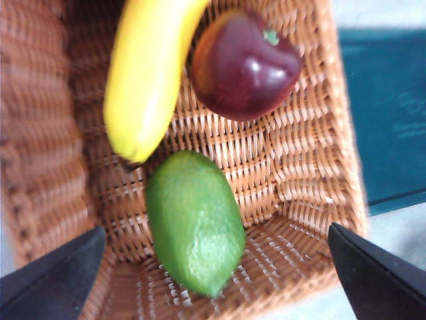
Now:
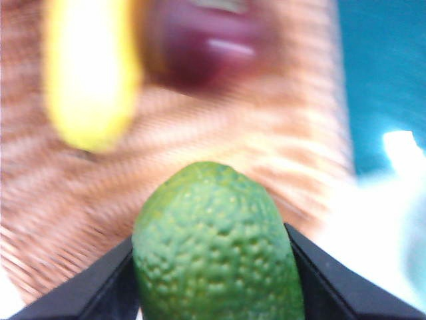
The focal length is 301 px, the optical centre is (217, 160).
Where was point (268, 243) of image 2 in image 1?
moved
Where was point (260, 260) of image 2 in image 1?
moved
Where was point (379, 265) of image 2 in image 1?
hidden
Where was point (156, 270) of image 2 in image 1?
moved
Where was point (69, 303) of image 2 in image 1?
on the gripper
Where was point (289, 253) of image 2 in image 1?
on the gripper
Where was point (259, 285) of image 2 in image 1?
moved
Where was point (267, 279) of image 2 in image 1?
moved
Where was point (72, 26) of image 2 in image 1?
[164, 41]
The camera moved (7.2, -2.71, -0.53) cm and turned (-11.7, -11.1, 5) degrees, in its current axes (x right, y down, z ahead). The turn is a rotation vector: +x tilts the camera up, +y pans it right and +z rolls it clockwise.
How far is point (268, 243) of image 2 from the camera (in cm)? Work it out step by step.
Same point in image 1: it moved, so can't triangulate
Depth ≈ 8.9 cm
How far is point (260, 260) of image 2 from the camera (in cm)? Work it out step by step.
Same point in image 1: it moved, so can't triangulate
Depth ≈ 8.6 cm
